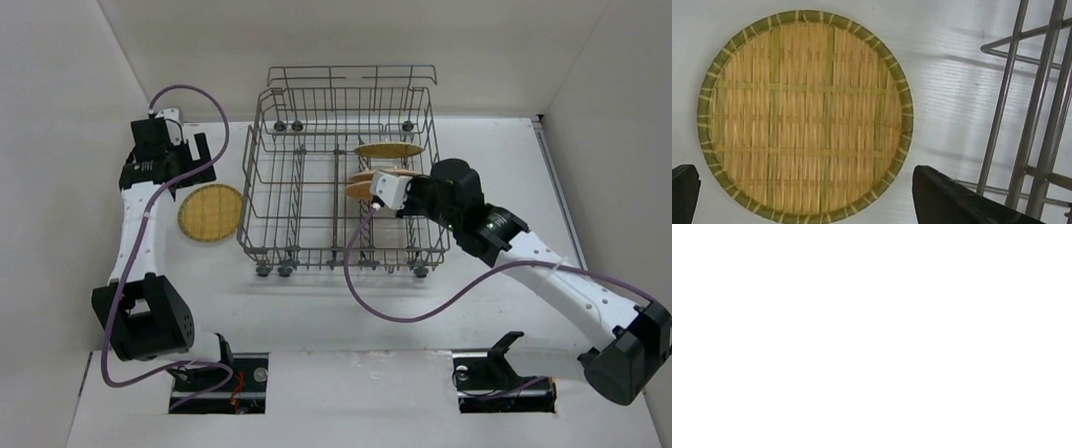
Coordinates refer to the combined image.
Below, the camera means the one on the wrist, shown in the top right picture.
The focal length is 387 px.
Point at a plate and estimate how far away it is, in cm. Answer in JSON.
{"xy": [805, 117], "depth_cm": 32.8}
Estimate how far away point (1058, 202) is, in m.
0.34
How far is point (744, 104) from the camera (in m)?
0.32
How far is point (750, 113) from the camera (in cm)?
32.4
